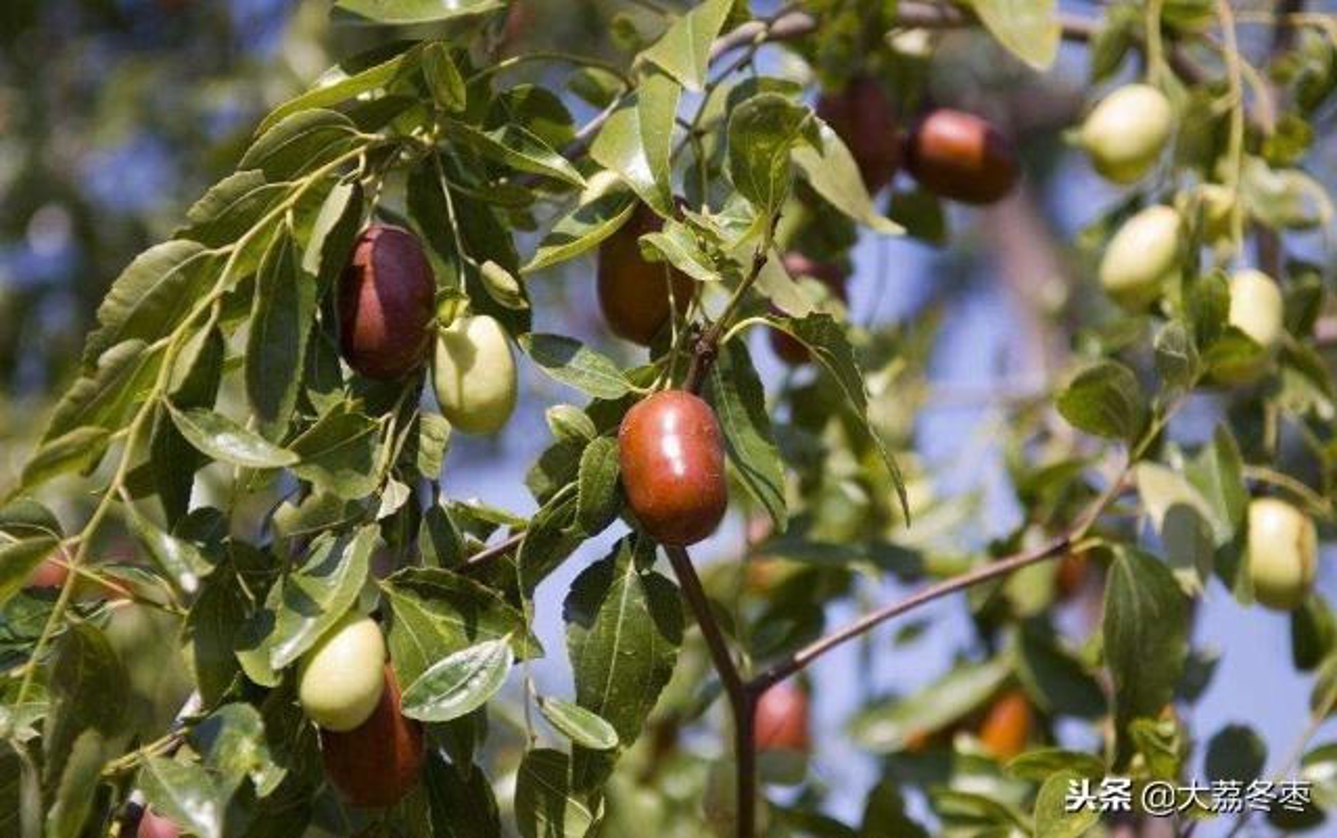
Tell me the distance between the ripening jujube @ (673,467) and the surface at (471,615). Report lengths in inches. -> 2 inches
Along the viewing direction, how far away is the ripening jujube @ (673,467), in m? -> 0.58 meters
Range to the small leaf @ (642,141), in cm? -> 62 centimeters
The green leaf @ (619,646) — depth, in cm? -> 61 centimeters
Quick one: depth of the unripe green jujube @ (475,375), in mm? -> 612 millimeters
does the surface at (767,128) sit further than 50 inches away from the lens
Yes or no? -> no
